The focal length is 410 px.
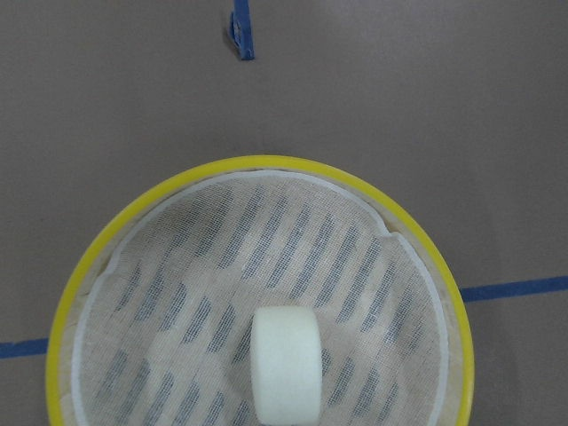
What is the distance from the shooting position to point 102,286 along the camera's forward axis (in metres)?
0.229

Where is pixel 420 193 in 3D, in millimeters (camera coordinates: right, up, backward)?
(94, 15, -285)

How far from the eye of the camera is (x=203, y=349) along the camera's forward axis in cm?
24.2

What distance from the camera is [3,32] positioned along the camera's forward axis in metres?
0.272

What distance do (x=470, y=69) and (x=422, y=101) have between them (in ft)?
0.143

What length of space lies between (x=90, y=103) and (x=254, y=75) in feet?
0.363

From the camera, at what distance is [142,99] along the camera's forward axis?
0.276 m

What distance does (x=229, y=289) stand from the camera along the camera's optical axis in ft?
0.808

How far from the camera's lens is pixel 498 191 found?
0.288 metres

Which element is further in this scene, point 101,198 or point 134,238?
point 101,198

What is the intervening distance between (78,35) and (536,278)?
13.88 inches

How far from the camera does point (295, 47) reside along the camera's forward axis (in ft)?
0.938

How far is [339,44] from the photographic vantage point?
0.288 m

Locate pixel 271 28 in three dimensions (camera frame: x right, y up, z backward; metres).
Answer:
(-0.009, 0.129, -0.285)

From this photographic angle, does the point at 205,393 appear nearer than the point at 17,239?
Yes

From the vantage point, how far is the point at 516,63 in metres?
0.296

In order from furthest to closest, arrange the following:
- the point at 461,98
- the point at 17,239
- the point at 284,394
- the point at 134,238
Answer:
the point at 461,98, the point at 17,239, the point at 134,238, the point at 284,394

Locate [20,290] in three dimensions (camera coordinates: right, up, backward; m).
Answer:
(-0.168, -0.048, -0.262)

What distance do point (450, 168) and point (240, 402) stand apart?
205 mm

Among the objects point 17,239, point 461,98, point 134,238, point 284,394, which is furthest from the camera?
point 461,98

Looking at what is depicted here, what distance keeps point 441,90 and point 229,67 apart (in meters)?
0.149

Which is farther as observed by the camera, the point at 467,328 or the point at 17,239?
the point at 17,239

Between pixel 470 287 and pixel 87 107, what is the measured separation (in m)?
0.284
